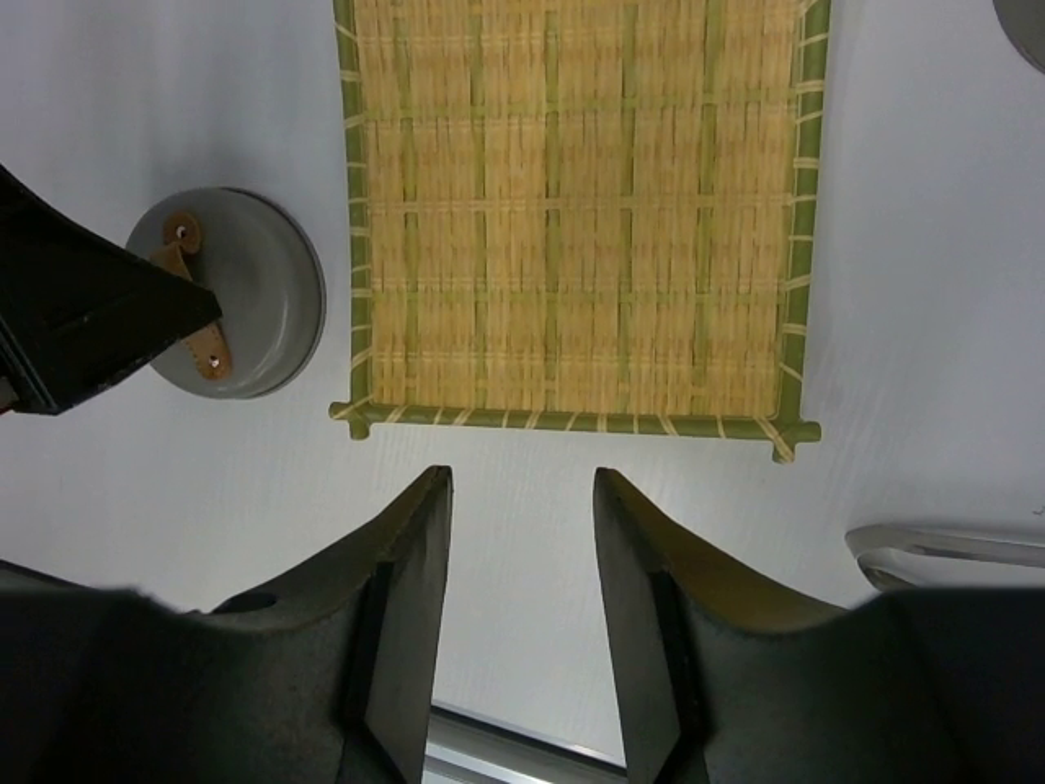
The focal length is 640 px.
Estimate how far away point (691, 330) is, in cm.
28.8
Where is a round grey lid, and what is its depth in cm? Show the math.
Position in the image: (258, 265)
Endpoints: (209, 188), (253, 396)
Span in pixels = √((253 - 209)² + (396 - 188)²) = 213 px
Real span ≈ 10.4 cm
Distance = focal length × real span / span in pixels = 640 × 10.4 / 213 = 31.2 cm
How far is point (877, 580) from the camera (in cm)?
29.4
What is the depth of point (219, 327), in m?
0.32
